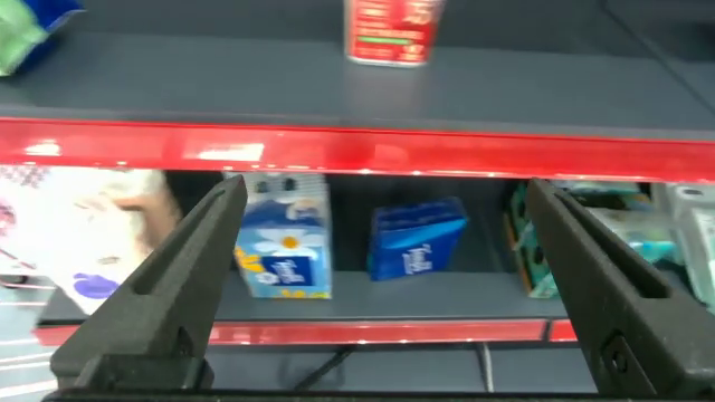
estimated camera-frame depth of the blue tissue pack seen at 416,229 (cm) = 56
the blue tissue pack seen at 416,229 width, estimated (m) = 0.15
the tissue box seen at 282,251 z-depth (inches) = 21
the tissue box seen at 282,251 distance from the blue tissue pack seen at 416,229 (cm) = 20
